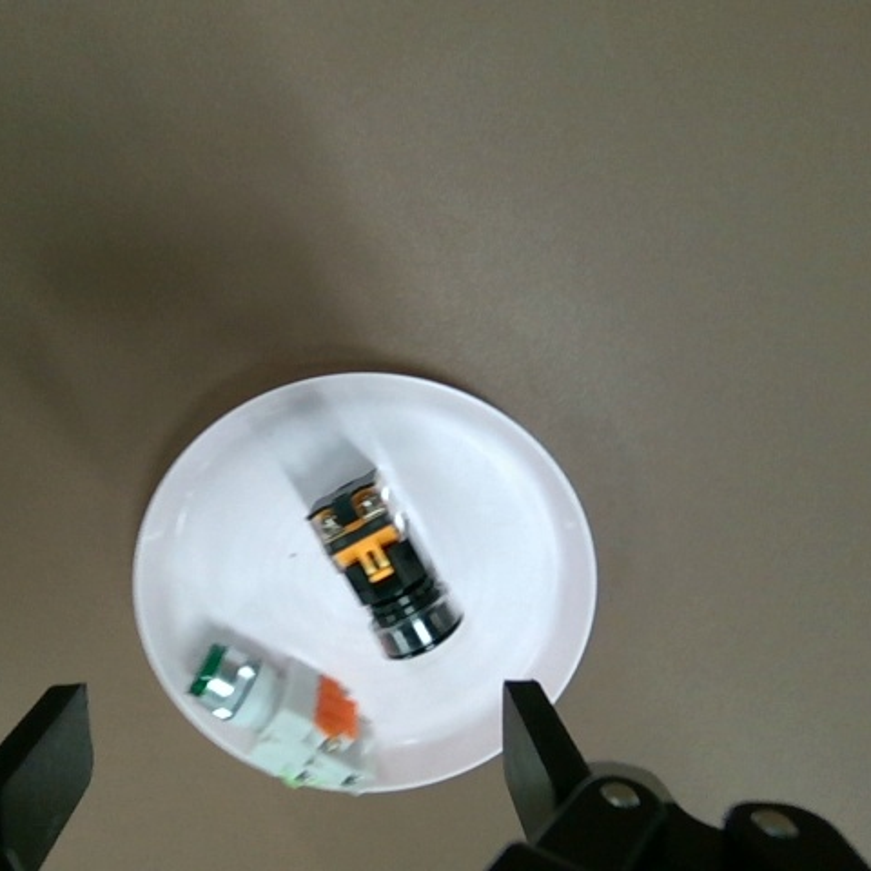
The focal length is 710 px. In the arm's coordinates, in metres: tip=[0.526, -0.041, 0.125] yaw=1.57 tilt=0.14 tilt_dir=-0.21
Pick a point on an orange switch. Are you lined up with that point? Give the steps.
Orange switch: at (383, 563)
Spot straight below the gripper: (317, 530)
Offset right in the picture ≈ 0.025 m
Offset up in the picture ≈ -0.010 m
Picture right, in the arm's axes = (cos(yaw), sin(yaw)) = (cos(1.57), sin(1.57)) = (0.001, 1.000)
Picture up, in the arm's axes = (-sin(yaw), cos(yaw)) = (-1.000, 0.001)
Move = offset right × picture right + offset up × picture up = 0.025 × (0.001, 1.000) + (-0.010) × (-1.000, 0.001) = (0.010, 0.025) m
Goal = tip + move = (0.526, -0.041) + (0.010, 0.025) = (0.536, -0.016) m
Distance to move = √(0.010² + 0.025²) = 0.027 m
Lined up (within 0.02 m)? 0.027 ≥ 0.02, so no
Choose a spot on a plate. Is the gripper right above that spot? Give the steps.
Plate: at (527, 481)
Spot straight below the gripper: (317, 530)
Offset right in the picture ≈ 0.083 m
Offset up in the picture ≈ 0.010 m
Picture right, in the arm's axes = (cos(yaw), sin(yaw)) = (cos(1.57), sin(1.57)) = (0.001, 1.000)
Picture up, in the arm's axes = (-sin(yaw), cos(yaw)) = (-1.000, 0.001)
Move = offset right × picture right + offset up × picture up = 0.083 × (0.001, 1.000) + 0.010 × (-1.000, 0.001) = (-0.010, 0.083) m
Goal = tip + move = (0.526, -0.041) + (-0.010, 0.083) = (0.516, 0.042) m
Distance to move = √((-0.010)² + 0.083²) = 0.084 m
Lined up (within 0.02 m)? 0.084 ≥ 0.02, so no
